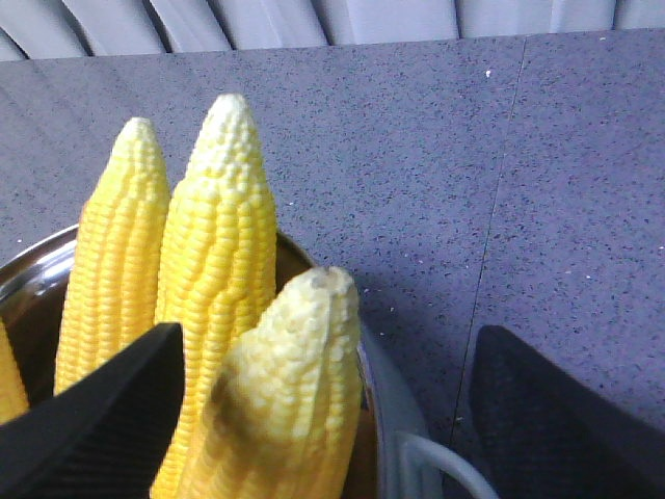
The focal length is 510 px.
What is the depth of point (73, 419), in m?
0.076
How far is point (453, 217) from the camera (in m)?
0.372
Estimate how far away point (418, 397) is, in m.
0.305
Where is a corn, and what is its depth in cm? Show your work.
Location: (273, 439)
Edge pixels: (220, 373), (359, 408)
Size in pixels = √((359 - 220)² + (408 - 373)²) = 143 px
Actual size ≈ 3.8 cm
Depth = focal length · actual size / size in pixels = 510 · 3.8 / 143 = 13.6 cm
